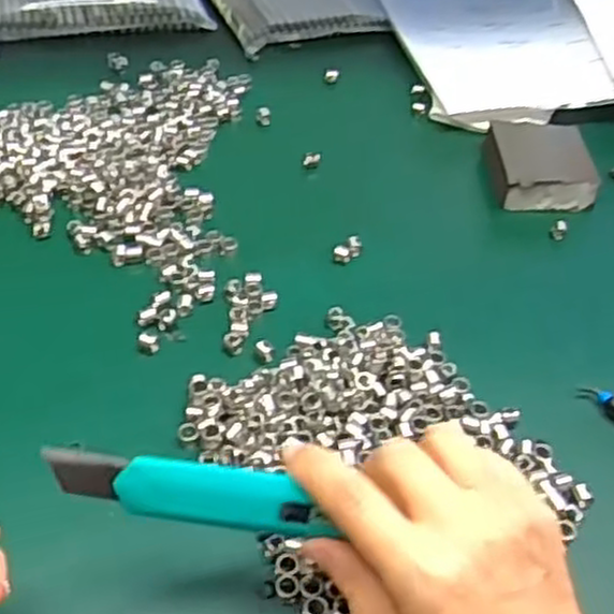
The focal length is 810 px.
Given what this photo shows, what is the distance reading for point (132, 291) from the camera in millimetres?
484

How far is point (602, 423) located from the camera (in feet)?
1.49

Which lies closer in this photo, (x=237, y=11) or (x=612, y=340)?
(x=612, y=340)

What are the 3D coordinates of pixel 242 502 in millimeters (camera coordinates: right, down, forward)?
(-24, 74, 311)

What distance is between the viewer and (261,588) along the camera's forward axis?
14.16 inches

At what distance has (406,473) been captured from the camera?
295 millimetres

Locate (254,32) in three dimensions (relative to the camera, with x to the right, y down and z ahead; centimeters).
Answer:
(-4.5, -24.2, 70.9)

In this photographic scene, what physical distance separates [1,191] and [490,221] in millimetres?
334

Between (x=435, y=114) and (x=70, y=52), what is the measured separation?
30.6 cm

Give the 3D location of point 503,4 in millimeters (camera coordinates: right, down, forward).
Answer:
(200, -307, 803)

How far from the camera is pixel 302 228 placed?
556 millimetres

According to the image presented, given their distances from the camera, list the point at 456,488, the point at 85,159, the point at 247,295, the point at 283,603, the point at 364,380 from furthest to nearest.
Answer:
1. the point at 85,159
2. the point at 247,295
3. the point at 364,380
4. the point at 283,603
5. the point at 456,488

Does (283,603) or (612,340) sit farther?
(612,340)

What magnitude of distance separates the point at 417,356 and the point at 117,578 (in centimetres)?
19.2

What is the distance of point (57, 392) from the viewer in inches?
17.17

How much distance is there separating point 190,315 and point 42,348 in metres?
0.08

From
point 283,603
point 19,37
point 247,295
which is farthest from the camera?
point 19,37

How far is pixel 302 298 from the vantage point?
1.639 feet

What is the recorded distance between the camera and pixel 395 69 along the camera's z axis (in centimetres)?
71.1

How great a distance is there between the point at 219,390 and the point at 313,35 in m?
0.42

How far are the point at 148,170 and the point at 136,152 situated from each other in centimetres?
2.3

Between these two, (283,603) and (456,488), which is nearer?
(456,488)

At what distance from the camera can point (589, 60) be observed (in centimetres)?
70.5
